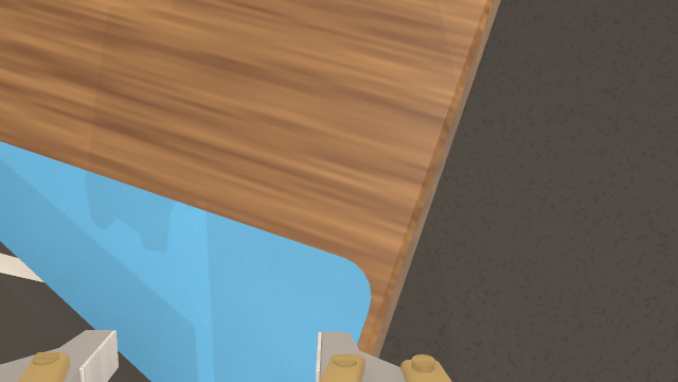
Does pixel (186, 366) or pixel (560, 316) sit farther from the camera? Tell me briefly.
Of pixel (186, 366) and pixel (560, 316), the one sitting further away is pixel (560, 316).
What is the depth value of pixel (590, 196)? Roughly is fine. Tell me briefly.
Pixel (590, 196) lies at roughly 100 centimeters from the camera.
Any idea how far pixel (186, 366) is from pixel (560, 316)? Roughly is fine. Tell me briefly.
Taking depth into account, pixel (186, 366) and pixel (560, 316) are 90 centimeters apart.
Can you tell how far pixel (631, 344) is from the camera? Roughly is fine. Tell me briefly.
Pixel (631, 344) sits 92 centimeters from the camera.
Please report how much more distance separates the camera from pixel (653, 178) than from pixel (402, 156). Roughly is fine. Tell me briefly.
From the viewpoint, pixel (653, 178) is farther than pixel (402, 156) by approximately 82 centimeters.
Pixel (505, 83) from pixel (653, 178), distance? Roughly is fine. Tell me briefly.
The real-world distance between pixel (505, 83) and pixel (653, 178) is approximately 31 centimeters.
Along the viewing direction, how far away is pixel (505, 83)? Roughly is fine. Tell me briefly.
From the lens, pixel (505, 83) is about 108 centimeters away.
